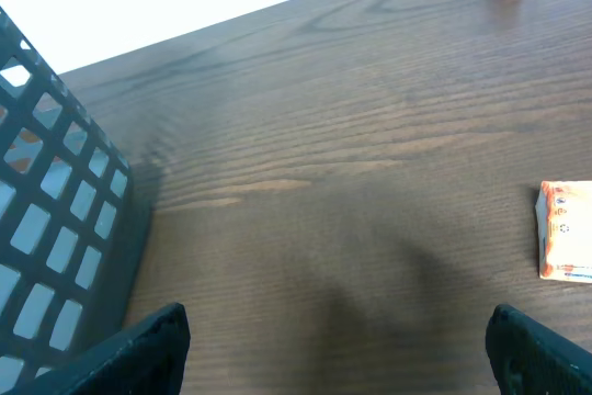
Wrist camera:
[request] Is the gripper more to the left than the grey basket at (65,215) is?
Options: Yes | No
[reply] No
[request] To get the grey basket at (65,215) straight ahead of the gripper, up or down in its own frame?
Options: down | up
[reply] down
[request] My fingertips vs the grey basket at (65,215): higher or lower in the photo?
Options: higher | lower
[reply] lower
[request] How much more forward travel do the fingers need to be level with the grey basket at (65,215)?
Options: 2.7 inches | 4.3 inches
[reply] 4.3 inches
